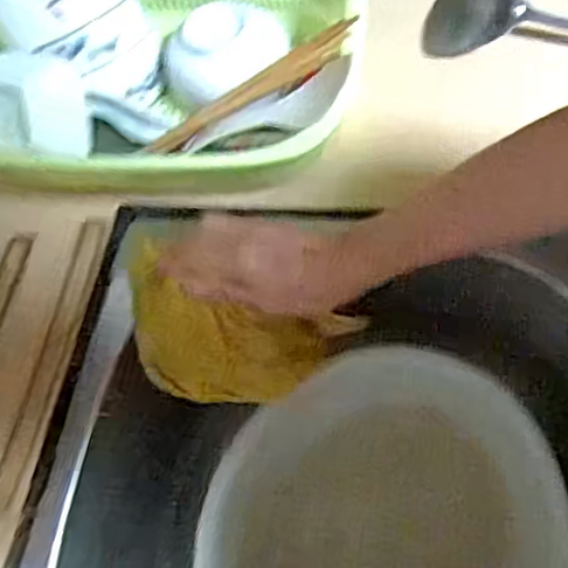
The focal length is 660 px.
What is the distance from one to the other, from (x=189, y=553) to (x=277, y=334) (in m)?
0.188

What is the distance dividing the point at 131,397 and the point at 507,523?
1.088 feet

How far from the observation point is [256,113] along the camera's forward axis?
517mm

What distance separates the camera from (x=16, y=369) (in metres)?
0.549

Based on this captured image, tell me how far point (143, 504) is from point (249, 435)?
0.094m

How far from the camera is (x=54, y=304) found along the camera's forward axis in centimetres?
57.0

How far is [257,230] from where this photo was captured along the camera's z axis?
472 mm

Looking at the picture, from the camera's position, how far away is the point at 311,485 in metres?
0.623

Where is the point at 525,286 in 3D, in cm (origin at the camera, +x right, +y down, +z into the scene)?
(20.6, 0.4, 54.4)

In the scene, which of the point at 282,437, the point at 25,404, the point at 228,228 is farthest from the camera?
the point at 282,437

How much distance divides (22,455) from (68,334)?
3.36 inches

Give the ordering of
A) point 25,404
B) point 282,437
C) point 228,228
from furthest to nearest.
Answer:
point 282,437
point 25,404
point 228,228

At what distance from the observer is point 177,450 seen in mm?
618

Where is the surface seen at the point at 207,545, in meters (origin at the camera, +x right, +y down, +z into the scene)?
(-0.052, 0.202, 0.602)

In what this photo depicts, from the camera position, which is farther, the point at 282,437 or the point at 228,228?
the point at 282,437

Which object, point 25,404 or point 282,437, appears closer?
point 25,404

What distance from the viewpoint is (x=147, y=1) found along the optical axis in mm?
651

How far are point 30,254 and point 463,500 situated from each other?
417 millimetres

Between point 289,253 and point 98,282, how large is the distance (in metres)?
0.191

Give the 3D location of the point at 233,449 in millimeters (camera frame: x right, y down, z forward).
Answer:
(-36, 136, 629)

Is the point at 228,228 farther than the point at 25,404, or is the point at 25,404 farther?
the point at 25,404

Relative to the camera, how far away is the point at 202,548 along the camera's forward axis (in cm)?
60.1

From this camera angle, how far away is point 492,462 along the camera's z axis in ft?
1.950
